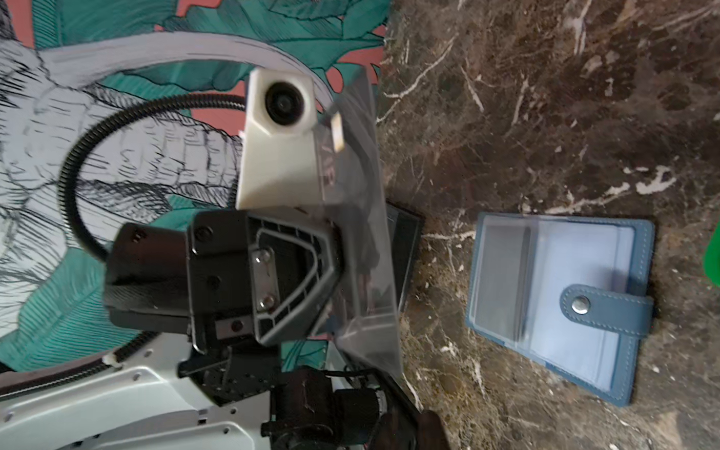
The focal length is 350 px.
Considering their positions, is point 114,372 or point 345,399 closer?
point 114,372

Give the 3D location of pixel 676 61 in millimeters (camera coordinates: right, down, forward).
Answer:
(188, -91, 182)

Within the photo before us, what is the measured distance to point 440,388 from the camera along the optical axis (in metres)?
0.354

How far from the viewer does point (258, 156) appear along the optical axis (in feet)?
0.654

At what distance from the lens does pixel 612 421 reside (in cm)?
18.7

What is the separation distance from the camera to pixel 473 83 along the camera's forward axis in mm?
379

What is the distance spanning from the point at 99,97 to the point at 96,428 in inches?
19.61

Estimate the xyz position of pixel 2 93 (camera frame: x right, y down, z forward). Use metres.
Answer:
(-0.506, -0.178, 0.574)

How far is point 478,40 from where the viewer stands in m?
0.380

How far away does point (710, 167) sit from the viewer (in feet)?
0.522

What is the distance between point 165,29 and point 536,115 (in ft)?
2.049

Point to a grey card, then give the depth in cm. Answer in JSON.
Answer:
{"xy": [496, 275], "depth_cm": 28.4}

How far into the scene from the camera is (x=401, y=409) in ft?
1.357

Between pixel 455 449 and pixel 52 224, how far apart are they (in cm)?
66.4

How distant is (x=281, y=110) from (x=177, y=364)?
21.5cm

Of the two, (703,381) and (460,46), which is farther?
(460,46)

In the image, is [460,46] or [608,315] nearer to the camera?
[608,315]

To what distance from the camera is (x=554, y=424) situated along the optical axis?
22.3cm
